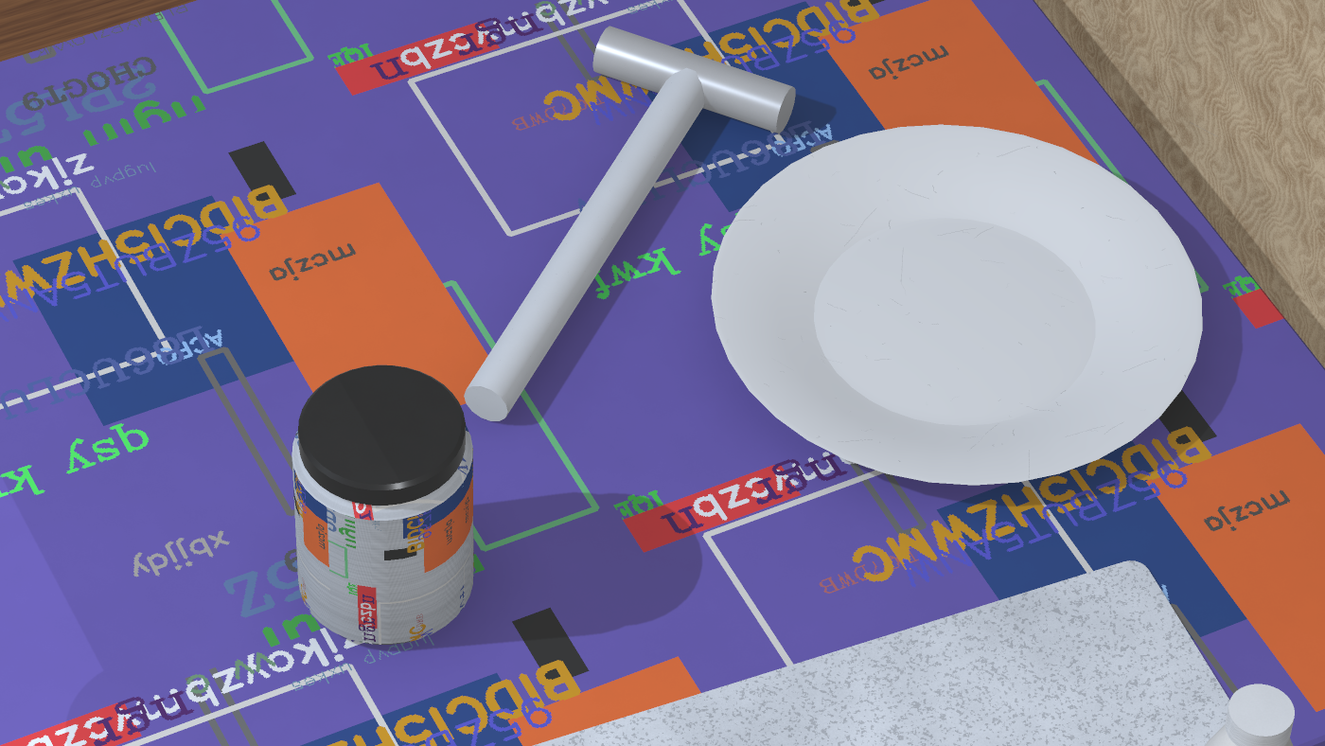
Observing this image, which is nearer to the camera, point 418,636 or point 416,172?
point 418,636

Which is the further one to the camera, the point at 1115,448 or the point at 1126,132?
the point at 1126,132

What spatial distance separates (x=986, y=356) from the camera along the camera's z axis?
2405 mm

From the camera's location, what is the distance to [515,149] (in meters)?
2.503

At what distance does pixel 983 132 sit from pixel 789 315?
16.7cm

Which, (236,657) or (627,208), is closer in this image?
(236,657)

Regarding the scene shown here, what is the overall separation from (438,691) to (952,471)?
289 millimetres

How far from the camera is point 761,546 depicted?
2319 mm

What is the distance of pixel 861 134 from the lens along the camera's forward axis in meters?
2.489

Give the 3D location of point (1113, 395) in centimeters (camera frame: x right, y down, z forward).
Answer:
(23.3, 1.2, 237.9)

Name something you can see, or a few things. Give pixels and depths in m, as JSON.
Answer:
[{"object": "hammer", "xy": [620, 193], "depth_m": 2.448}]

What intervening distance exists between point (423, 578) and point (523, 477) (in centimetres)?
13.0

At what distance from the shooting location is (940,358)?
240.3 centimetres

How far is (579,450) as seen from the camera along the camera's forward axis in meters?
2.359

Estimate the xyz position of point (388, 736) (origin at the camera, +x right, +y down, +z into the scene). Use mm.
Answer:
(-133, 176, 2232)

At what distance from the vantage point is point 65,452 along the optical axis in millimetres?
2348

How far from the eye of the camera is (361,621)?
2251 mm

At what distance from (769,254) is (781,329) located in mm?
52
